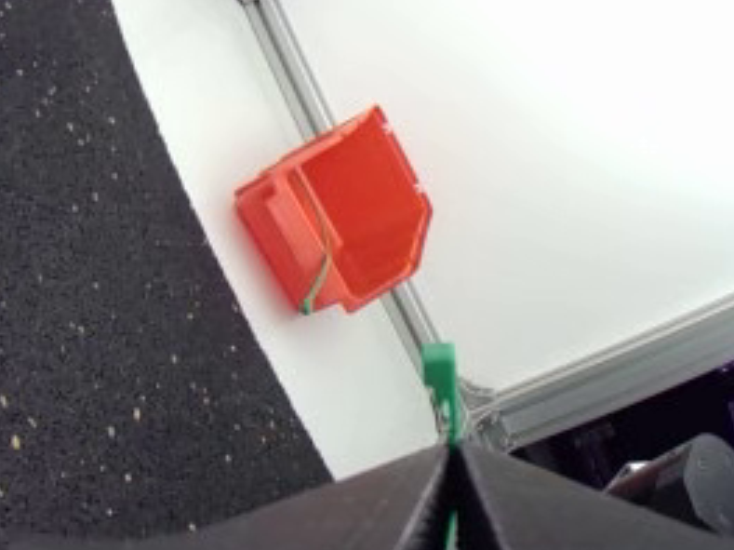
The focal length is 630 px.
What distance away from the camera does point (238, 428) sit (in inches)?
16.80

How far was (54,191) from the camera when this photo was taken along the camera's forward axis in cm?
35.0

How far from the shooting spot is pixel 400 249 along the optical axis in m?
0.638

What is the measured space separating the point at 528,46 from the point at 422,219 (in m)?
0.281

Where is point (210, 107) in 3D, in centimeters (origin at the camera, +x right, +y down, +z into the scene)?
(-16.1, -16.8, 61.4)

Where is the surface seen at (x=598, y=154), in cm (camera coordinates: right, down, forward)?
(29.5, -15.7, 76.6)

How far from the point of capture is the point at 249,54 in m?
0.765

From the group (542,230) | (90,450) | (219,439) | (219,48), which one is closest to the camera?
(90,450)

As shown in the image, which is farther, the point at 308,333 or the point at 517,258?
the point at 517,258

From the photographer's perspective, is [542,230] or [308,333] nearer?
[308,333]

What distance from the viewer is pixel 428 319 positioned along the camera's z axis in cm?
87.2

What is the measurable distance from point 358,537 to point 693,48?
0.830 meters

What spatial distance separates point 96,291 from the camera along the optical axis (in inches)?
13.98

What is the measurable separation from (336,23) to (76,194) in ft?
1.806

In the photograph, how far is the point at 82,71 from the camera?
41.2cm

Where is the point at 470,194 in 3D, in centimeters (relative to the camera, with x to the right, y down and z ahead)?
(13.5, -10.7, 82.2)

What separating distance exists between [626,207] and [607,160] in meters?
0.068

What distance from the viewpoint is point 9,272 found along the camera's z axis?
29.6 cm

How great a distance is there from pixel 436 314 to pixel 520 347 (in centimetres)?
12.5

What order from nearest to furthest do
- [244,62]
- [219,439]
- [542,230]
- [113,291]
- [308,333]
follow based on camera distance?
[113,291] → [219,439] → [308,333] → [244,62] → [542,230]

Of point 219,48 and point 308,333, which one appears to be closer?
point 308,333

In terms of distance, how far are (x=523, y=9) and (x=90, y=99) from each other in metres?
0.564

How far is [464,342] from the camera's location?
2.848ft
